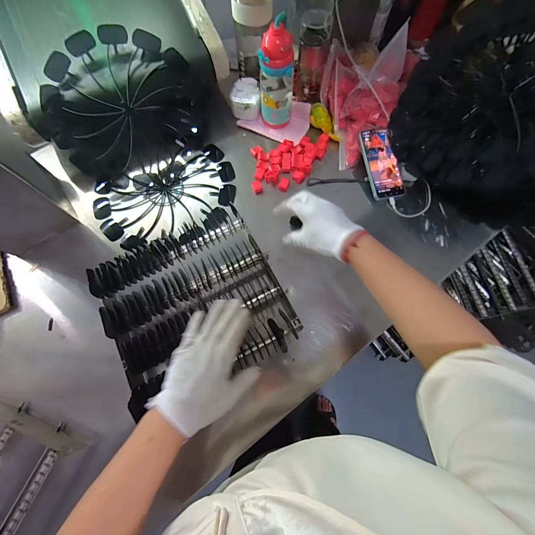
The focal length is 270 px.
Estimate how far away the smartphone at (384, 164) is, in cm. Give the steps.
Opposite edges: (372, 129), (390, 198)
Real size across the line of sight ≈ 16.0 cm
Size in pixels = √((390 - 372)² + (198 - 129)²) = 71 px
Distance = focal length × real size / size in pixels = 270 × 16.0 / 71 = 60.8 cm
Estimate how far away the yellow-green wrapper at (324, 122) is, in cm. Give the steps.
Opposite edges: (319, 102), (334, 141)
Real size across the line of sight ≈ 10.3 cm
Size in pixels = √((334 - 319)² + (141 - 102)²) = 42 px
Distance = focal length × real size / size in pixels = 270 × 10.3 / 42 = 66.2 cm
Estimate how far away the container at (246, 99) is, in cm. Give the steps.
Opposite edges: (244, 77), (244, 120)
Real size across the line of sight ≈ 11.0 cm
Size in pixels = 120 - 77 = 43 px
Distance = focal length × real size / size in pixels = 270 × 11.0 / 43 = 69.1 cm
